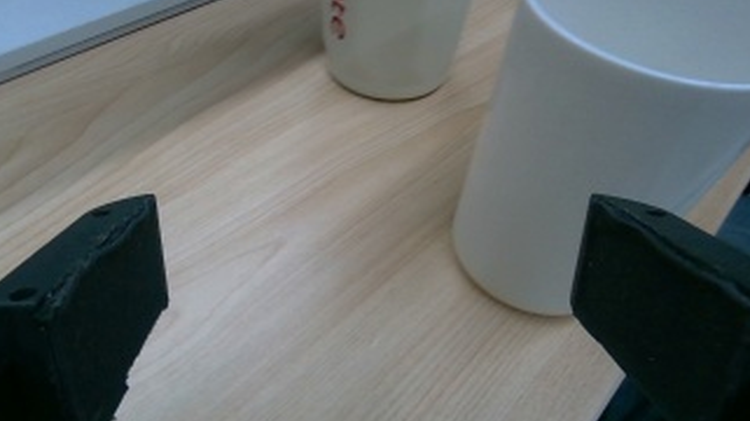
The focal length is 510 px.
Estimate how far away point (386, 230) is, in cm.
21.2
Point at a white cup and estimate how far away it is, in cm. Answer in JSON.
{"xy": [718, 68], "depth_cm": 14.8}
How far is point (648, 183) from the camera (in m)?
0.133
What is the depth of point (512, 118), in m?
0.146
